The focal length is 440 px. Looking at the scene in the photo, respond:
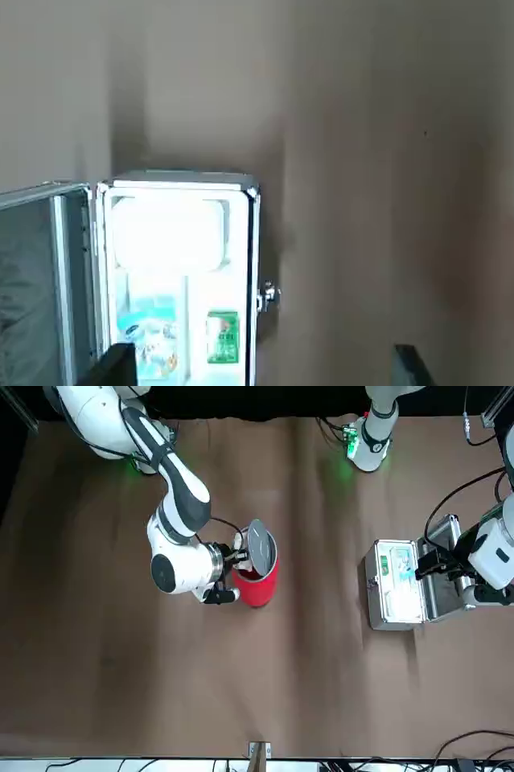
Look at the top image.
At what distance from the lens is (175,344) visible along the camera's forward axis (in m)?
0.495

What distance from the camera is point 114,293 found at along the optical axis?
46.9cm

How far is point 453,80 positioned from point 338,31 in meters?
0.162

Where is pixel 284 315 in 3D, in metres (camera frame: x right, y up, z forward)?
(0.037, -0.169, 0.593)

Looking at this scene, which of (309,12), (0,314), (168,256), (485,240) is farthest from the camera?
(485,240)

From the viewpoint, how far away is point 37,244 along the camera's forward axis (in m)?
0.407

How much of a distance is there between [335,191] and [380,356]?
0.249 metres

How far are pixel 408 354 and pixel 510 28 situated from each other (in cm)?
55.8

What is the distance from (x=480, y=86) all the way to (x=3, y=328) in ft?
1.902

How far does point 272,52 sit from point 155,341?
367mm

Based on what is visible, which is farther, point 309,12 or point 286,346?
point 286,346

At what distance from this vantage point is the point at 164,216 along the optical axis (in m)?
0.448

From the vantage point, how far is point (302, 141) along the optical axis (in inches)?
21.87

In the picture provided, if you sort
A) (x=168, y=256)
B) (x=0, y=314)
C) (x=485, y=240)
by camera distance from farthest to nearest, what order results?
(x=485, y=240) > (x=168, y=256) > (x=0, y=314)

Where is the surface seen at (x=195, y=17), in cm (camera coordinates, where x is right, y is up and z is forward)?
(-7.3, 20.8, 53.2)

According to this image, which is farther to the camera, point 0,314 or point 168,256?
point 168,256

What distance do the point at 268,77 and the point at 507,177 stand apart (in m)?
0.347

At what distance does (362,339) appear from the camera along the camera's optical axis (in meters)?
0.599

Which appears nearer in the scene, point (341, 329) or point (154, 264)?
point (154, 264)

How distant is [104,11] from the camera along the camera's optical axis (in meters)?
0.530

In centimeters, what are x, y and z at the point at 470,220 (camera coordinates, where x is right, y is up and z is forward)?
(29.2, -3.8, 57.4)

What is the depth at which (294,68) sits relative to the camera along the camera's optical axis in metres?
0.541

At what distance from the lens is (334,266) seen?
0.582 metres
